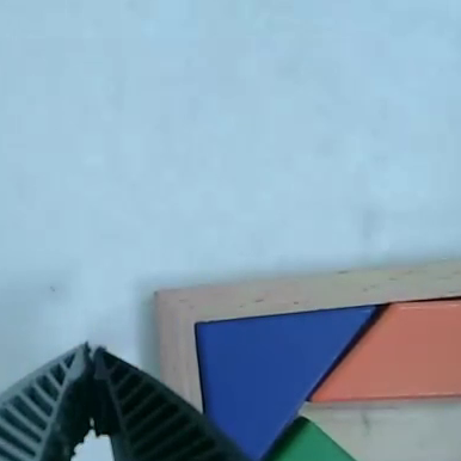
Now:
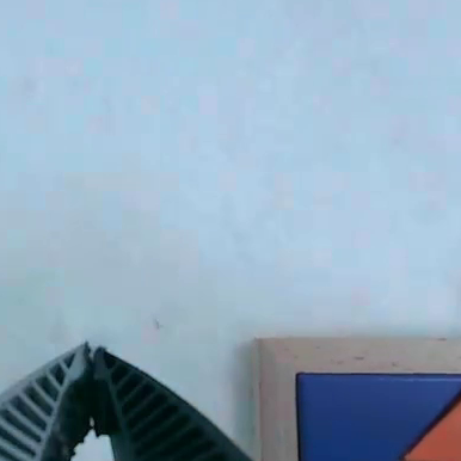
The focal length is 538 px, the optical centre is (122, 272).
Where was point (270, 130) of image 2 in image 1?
[153, 71]
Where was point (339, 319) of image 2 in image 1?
[238, 262]
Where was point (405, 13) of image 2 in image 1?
out of view
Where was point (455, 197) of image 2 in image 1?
[350, 123]
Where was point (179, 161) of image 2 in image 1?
[61, 114]
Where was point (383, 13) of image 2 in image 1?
out of view
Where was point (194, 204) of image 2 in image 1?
[80, 158]
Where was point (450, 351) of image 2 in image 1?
[353, 284]
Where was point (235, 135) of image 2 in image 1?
[117, 80]
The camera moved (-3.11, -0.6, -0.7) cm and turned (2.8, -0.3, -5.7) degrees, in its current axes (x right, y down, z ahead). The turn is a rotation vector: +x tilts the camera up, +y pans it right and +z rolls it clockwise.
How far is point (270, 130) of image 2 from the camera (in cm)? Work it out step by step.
Match in image 1: (153, 71)
Lens distortion: small
Corrected for the turn = (153, 71) rotated by (-2.8, 0.3, 5.7) degrees = (173, 104)
Parallax in x = 173 - 270 = -97 px
Pixels from centre = 173 - 122 = 51 px
Depth = (focal length * move right - pixels from centre * move ahead) / parallax = (538 * (-3.11) - 51 * (-0.7)) / (-97) = (-1673.18 - (-35.7)) / (-97) = -1637.48 / (-97) = 16.9 cm
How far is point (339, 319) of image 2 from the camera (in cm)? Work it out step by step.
Match in image 1: (238, 262)
Lens distortion: small
Corrected for the turn = (238, 262) rotated by (-2.8, 0.3, 5.7) degrees = (240, 300)
Parallax in x = 240 - 339 = -99 px
Pixels from centre = 240 - 122 = 118 px
Depth = (focal length * move right - pixels from centre * move ahead) / parallax = (538 * (-3.11) - 118 * (-0.7)) / (-99) = (-1673.18 - (-82.6)) / (-99) = -1590.58 / (-99) = 16.1 cm
